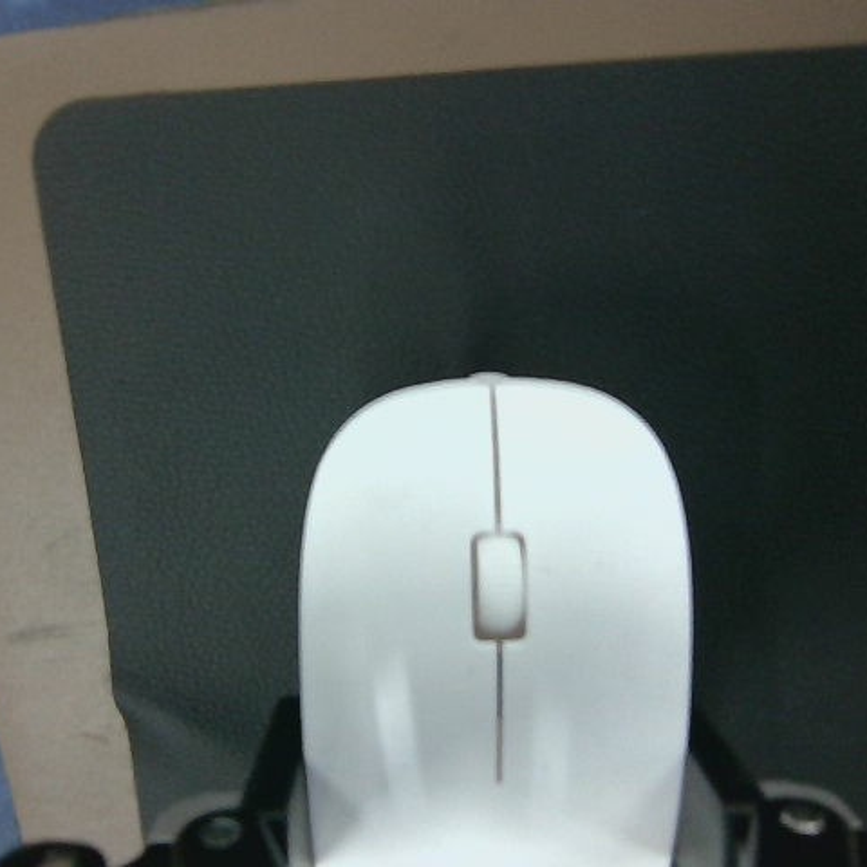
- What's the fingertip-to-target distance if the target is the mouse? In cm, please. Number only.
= 4.2
